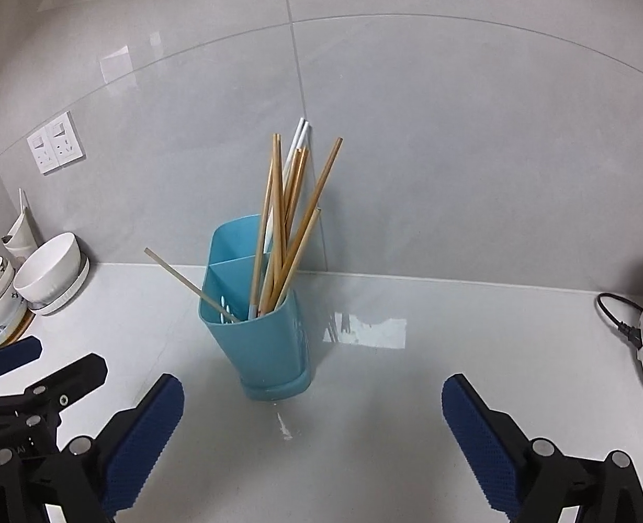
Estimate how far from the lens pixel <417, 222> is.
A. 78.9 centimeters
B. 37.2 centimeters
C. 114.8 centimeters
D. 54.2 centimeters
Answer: B. 37.2 centimeters
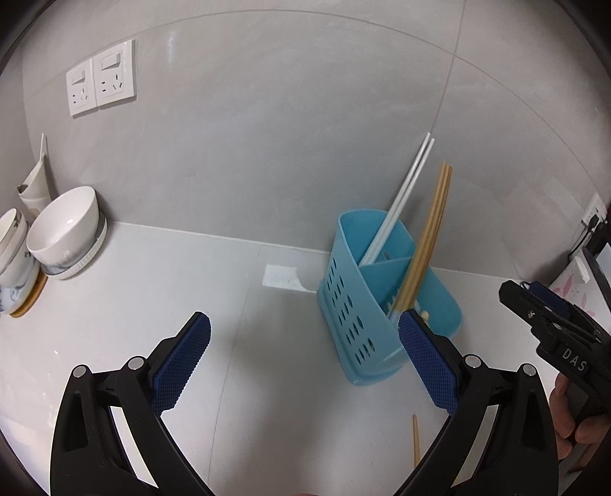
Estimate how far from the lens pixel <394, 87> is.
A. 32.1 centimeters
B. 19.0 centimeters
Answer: B. 19.0 centimeters
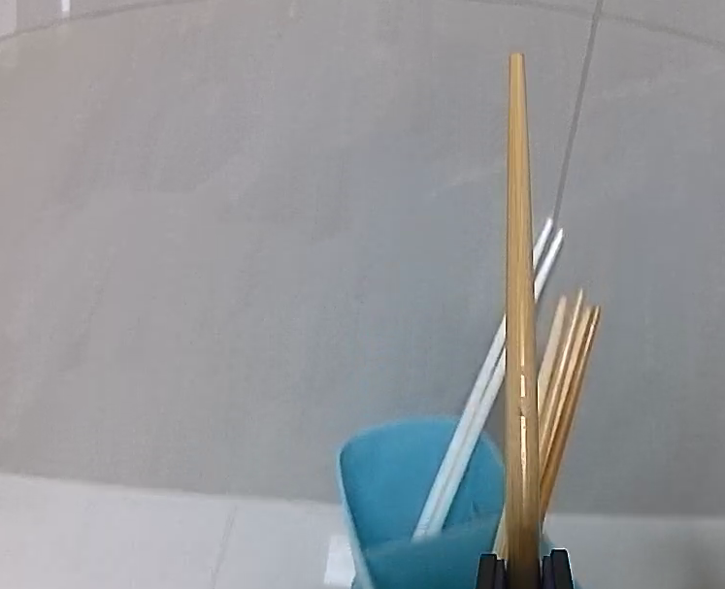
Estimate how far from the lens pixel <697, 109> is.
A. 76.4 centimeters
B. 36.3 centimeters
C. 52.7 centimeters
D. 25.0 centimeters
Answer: D. 25.0 centimeters
